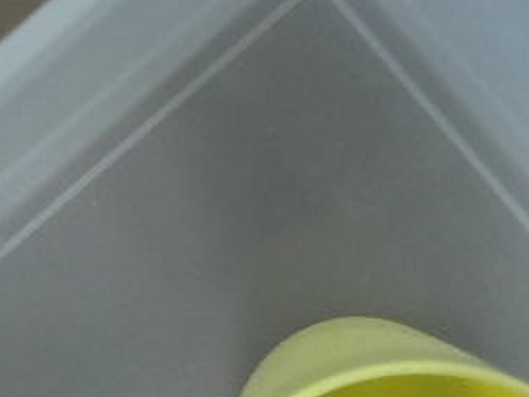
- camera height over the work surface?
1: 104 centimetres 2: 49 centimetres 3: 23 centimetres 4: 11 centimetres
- 3
